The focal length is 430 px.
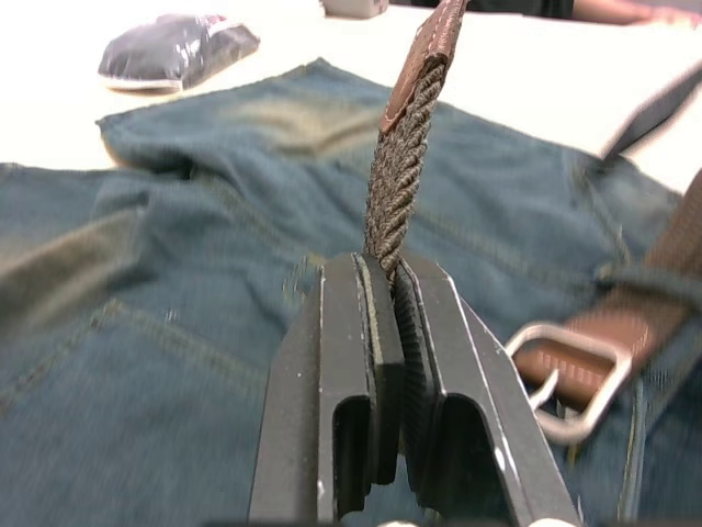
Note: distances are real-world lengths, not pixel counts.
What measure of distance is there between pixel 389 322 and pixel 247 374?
147 mm

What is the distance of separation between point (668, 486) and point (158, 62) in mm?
567

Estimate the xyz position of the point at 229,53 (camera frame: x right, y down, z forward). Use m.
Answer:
(-0.152, -0.262, 0.546)

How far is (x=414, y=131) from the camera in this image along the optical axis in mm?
84

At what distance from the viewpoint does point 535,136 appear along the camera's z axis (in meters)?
0.376

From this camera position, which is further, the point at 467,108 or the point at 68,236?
the point at 467,108

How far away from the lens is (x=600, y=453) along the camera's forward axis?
0.511ft

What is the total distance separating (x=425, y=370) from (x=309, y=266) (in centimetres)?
19.1

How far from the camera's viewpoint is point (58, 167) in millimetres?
359

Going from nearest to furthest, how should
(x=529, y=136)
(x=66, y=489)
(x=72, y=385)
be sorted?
(x=66, y=489)
(x=72, y=385)
(x=529, y=136)

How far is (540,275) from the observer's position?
23.6 cm

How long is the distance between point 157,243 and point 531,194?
247 millimetres

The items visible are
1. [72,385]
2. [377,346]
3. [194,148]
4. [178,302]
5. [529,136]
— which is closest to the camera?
[377,346]

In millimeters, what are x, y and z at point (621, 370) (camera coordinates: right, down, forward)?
(102, 41, 161)

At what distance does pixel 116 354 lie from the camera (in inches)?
8.24

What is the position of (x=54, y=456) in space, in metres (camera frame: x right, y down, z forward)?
(-0.119, 0.079, 0.173)

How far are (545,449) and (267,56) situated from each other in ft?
2.088

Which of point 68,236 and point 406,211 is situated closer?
point 406,211

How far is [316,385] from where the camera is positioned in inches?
2.35

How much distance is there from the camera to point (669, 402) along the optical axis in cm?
16.8

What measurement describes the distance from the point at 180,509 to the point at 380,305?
0.136 meters

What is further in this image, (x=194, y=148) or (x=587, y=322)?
(x=194, y=148)

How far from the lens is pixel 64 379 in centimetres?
19.9
